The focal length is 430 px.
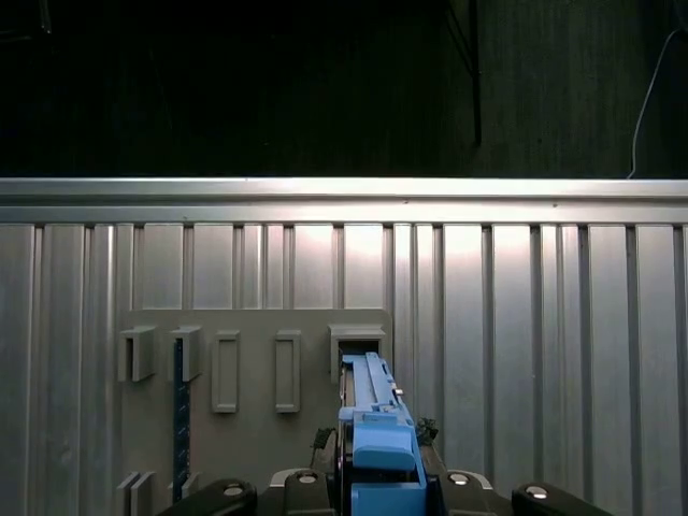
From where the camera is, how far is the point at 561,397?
0.336 m

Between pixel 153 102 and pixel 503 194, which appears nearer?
pixel 503 194

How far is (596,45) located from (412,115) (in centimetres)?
52.8

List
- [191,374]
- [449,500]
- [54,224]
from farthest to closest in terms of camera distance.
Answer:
1. [54,224]
2. [191,374]
3. [449,500]

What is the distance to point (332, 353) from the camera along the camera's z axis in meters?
0.305

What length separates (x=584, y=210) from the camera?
1.116ft

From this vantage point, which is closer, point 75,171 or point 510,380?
point 510,380

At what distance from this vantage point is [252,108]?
1.111 m

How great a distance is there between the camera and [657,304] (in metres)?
0.339

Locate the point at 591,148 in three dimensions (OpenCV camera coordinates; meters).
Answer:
(0.647, -0.297, 1.100)

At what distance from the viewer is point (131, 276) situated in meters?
0.331

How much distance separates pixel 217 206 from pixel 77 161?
3.291ft

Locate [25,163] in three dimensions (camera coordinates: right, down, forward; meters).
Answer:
(-0.836, -0.259, 1.103)

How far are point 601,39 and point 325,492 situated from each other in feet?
4.548

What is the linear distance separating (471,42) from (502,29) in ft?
0.553

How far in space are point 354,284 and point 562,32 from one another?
115.2cm

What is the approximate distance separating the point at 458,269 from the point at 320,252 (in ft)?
0.360

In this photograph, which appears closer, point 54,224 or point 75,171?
point 54,224

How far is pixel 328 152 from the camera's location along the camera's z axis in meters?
1.100

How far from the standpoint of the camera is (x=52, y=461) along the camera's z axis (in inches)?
12.85

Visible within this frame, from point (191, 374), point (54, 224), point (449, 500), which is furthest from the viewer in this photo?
point (54, 224)

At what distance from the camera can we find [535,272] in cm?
33.9

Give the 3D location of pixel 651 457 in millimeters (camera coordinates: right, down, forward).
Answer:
(246, 155, 336)
